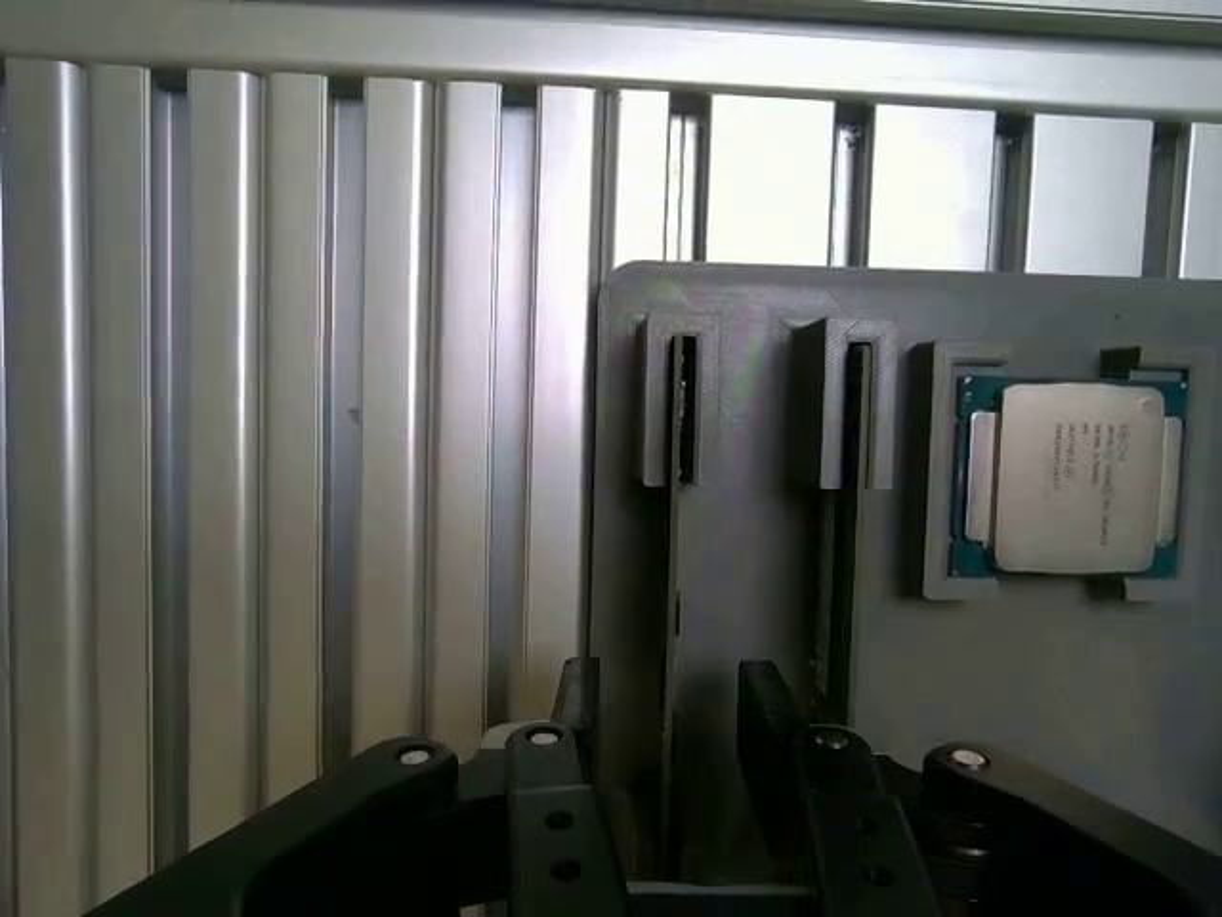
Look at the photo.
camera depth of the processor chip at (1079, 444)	6.4 in.
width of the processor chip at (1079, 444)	1.5 in.
